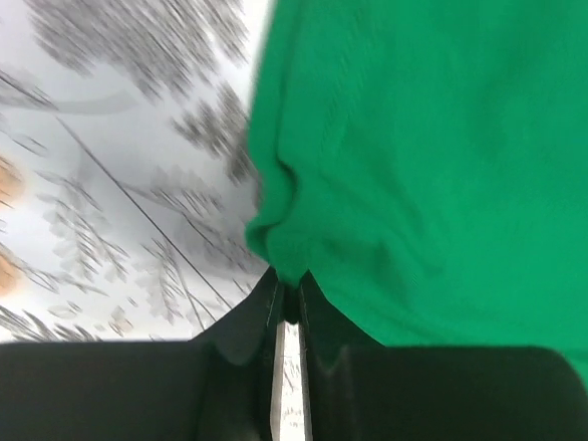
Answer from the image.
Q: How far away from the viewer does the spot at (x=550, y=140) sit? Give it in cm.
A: Approximately 12.9 cm.
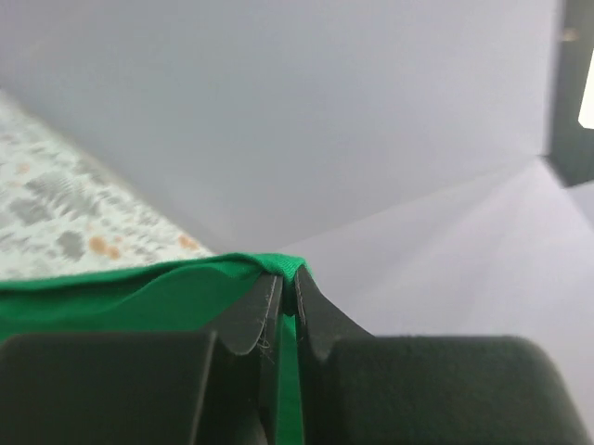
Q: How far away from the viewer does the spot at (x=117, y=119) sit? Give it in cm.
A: Approximately 75.4 cm.
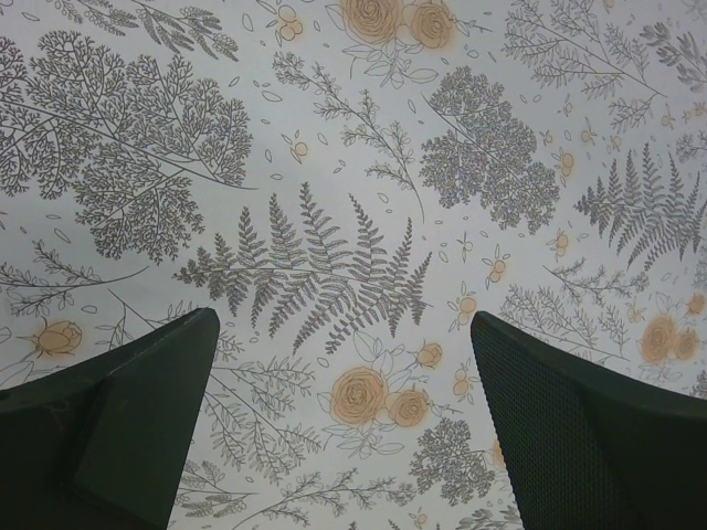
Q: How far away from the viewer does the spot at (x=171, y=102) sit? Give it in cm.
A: Approximately 21.9 cm.
